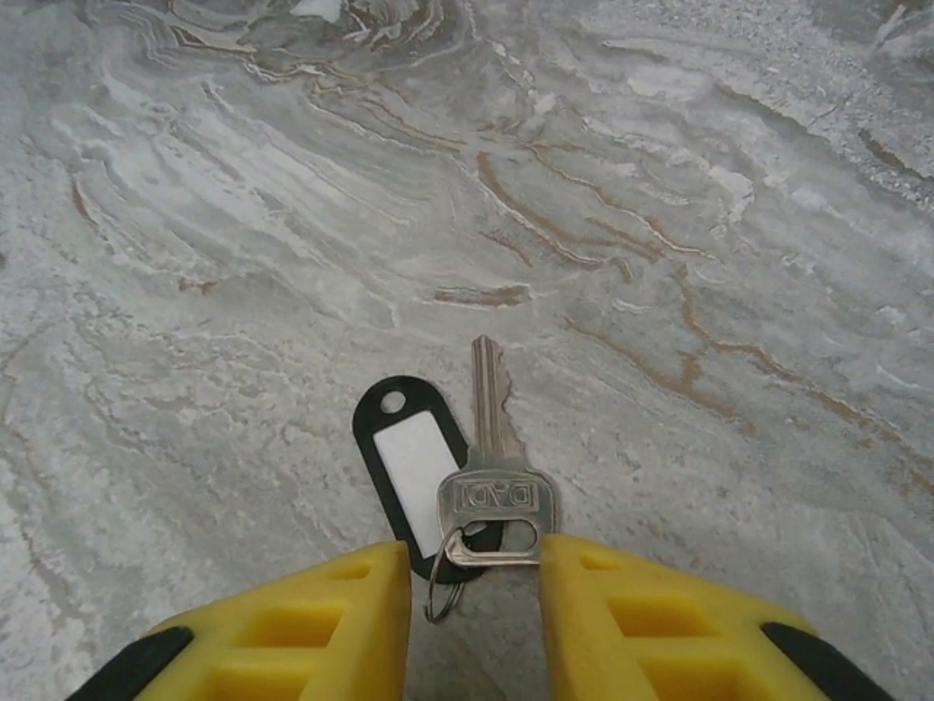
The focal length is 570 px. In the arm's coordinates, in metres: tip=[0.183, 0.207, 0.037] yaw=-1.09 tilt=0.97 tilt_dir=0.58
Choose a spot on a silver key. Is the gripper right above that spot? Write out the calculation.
Silver key: at (493, 488)
Spot straight below the gripper: (492, 586)
Offset right in the image ≈ 0.001 m
Offset up in the image ≈ 0.020 m
Image right, in the arm's axes = (cos(yaw), sin(yaw)) = (cos(-1.09), sin(-1.09)) = (0.462, -0.887)
Image up, in the arm's axes = (-sin(yaw), cos(yaw)) = (0.887, 0.462)
Move = offset right * image right + offset up * image up = 0.001 * (0.462, -0.887) + 0.020 * (0.887, 0.462) = (0.018, 0.008) m
New position = tip + move = (0.183, 0.207) + (0.018, 0.008) = (0.201, 0.215) m
Distance to move = sqrt(0.018^2 + 0.008^2) = 0.01970 m
Lined up (within 0.02 m)? 0.01970 < 0.02, so yes
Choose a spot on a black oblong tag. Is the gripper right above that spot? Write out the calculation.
Black oblong tag: at (419, 393)
Spot straight below the gripper: (492, 586)
Offset right in the image ≈ -0.015 m
Offset up in the image ≈ 0.043 m
Image right, in the arm's axes = (cos(yaw), sin(yaw)) = (cos(-1.09), sin(-1.09)) = (0.462, -0.887)
Image up, in the arm's axes = (-sin(yaw), cos(yaw)) = (0.887, 0.462)
Move = offset right * image right + offset up * image up = -0.015 * (0.462, -0.887) + 0.043 * (0.887, 0.462) = (0.031, 0.033) m
New position = tip + move = (0.183, 0.207) + (0.031, 0.033) = (0.214, 0.240) m
Distance to move = sqrt(0.031^2 + 0.033^2) = 0.045 m
Lined up (within 0.02 m)? 0.045 >= 0.02, so no
